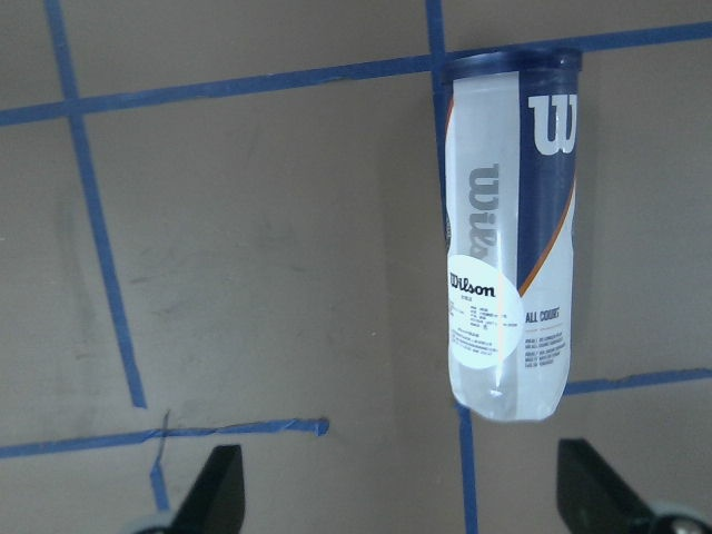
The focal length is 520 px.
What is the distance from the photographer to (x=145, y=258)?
359mm

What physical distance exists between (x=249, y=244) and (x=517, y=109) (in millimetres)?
193

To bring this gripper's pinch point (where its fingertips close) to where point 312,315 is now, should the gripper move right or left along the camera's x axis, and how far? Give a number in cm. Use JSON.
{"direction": "left", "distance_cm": 4.5}

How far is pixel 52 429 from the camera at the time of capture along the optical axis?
390 mm

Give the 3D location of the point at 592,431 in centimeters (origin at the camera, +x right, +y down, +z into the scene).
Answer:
(17.9, 12.5, 39.4)

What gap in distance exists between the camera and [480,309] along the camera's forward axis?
303mm

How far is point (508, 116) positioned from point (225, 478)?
0.23m

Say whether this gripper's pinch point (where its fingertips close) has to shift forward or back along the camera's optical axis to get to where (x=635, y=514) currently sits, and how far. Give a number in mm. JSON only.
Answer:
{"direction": "back", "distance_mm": 51}

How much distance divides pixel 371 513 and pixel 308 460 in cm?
6.8

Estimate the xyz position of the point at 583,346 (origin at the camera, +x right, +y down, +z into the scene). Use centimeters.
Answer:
(16.4, 5.8, 37.8)

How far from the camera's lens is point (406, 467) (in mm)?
401

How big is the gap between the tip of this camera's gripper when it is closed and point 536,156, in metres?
0.18

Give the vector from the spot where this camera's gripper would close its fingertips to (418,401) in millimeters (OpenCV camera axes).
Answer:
(34, 43, 227)

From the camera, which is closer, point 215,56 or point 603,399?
point 215,56

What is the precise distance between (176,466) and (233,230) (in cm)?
19.2

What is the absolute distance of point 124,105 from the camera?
335 millimetres

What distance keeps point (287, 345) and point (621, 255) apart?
244 mm

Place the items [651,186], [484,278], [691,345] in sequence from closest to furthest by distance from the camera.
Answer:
[484,278] < [651,186] < [691,345]

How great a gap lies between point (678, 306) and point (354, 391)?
241mm

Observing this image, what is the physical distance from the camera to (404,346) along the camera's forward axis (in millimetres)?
377

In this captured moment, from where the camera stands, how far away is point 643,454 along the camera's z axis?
1.309 feet

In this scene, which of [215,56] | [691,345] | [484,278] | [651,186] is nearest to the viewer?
[484,278]

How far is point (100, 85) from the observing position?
1.090ft

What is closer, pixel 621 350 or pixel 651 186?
pixel 651 186

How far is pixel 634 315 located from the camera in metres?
0.37

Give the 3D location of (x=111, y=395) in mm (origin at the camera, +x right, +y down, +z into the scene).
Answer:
(-183, 95, 384)
